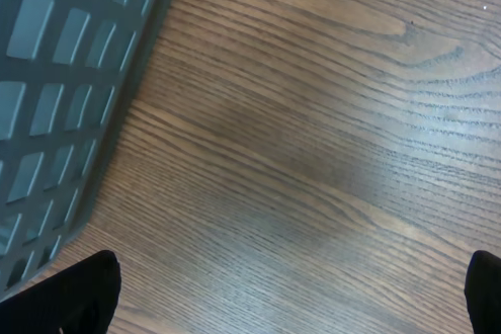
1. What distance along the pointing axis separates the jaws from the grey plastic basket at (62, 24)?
The along-axis distance from the fingertips to the grey plastic basket at (62, 24) works out to 83 millimeters.
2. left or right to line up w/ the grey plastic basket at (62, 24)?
For alignment with the grey plastic basket at (62, 24), the direction of travel is left.
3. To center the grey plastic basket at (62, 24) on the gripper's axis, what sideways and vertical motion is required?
The sideways and vertical offset from the gripper's axis to the grey plastic basket at (62, 24) is 99 millimeters left and 60 millimeters up.
